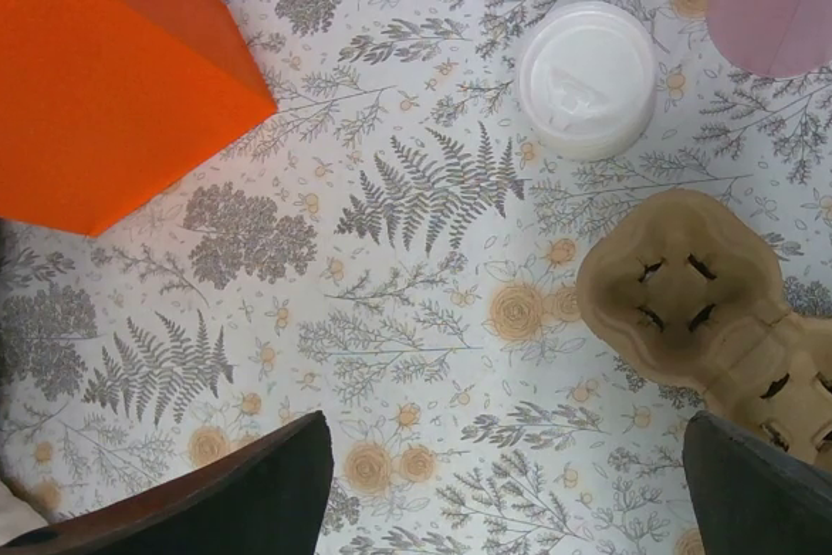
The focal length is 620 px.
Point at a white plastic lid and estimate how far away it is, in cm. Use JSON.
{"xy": [585, 64], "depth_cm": 41.3}
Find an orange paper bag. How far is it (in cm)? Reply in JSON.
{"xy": [75, 98], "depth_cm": 40.0}
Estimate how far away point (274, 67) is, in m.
0.51
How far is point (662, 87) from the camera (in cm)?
44.5
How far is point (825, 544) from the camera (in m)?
0.08
